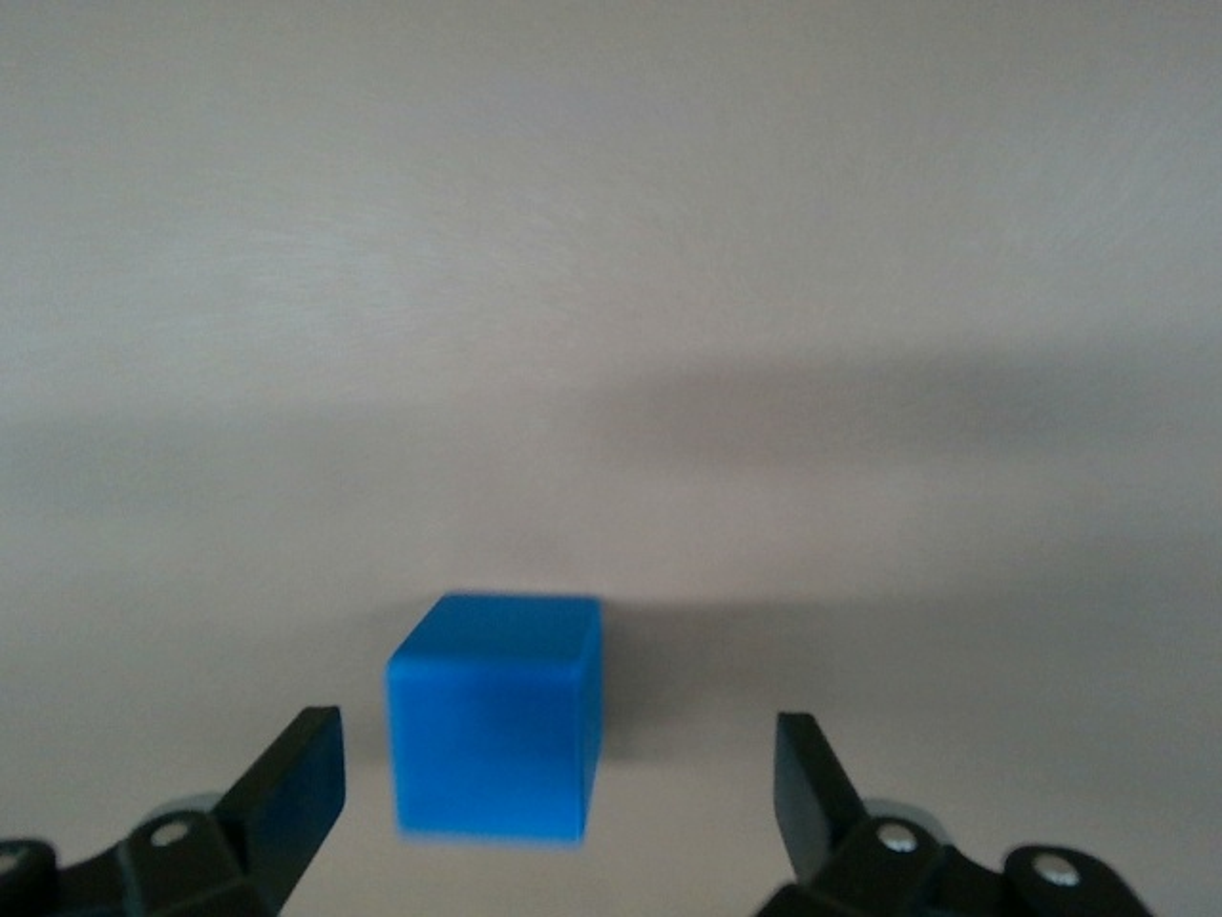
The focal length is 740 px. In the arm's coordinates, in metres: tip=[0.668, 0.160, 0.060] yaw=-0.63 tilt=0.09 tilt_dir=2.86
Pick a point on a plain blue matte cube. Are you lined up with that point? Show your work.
Plain blue matte cube: at (493, 717)
Spot straight below the gripper: (575, 701)
Offset right in the image ~ -0.020 m
Offset up in the image ~ -0.005 m
Image right, in the arm's axes = (cos(yaw), sin(yaw)) = (cos(-0.63), sin(-0.63)) = (0.808, -0.589)
Image up, in the arm's axes = (-sin(yaw), cos(yaw)) = (0.589, 0.808)
Move = offset right * image right + offset up * image up = -0.020 * (0.808, -0.589) + (-0.005) * (0.589, 0.808) = (-0.019, 0.008) m
New position = tip + move = (0.668, 0.160) + (-0.019, 0.008) = (0.649, 0.168) m
Length of the move = sqrt((-0.019)**2 + 0.008**2) = 0.021 m
Lined up (within 0.02 m)? 0.021 >= 0.02, so no
